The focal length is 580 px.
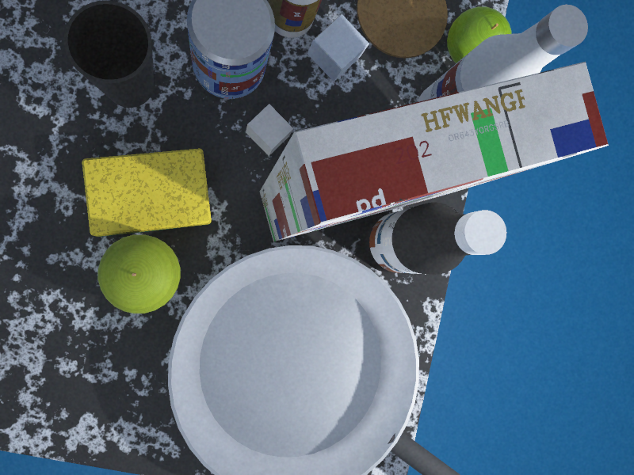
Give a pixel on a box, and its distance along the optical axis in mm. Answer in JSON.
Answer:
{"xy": [429, 149], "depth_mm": 339}

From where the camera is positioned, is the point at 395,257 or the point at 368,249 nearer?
the point at 395,257

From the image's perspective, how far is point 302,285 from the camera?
1.963 ft

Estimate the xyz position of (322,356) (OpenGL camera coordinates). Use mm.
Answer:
(5, -122, -599)

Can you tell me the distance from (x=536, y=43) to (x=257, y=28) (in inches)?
8.80

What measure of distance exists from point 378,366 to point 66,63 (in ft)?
1.431

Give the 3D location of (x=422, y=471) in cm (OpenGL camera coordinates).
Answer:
(10.2, -22.7, -56.5)

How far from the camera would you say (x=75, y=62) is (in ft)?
1.529

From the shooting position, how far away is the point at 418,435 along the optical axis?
1569mm

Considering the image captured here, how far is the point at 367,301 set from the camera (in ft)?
1.962

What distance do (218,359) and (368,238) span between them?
192mm

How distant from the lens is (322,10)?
2.030 feet

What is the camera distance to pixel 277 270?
58.8 centimetres

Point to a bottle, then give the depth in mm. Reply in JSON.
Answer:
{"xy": [429, 238], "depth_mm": 447}

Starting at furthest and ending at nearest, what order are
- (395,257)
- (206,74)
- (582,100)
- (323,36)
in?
(323,36) > (206,74) > (395,257) > (582,100)

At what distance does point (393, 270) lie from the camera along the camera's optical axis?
55.6cm

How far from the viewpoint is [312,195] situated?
0.327 m

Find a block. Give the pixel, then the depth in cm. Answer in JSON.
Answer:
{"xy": [269, 129], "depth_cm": 56.8}

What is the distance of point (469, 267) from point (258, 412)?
1140mm

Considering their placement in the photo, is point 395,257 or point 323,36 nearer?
point 395,257

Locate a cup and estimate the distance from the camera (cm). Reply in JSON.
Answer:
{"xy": [112, 51], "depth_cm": 54.9}
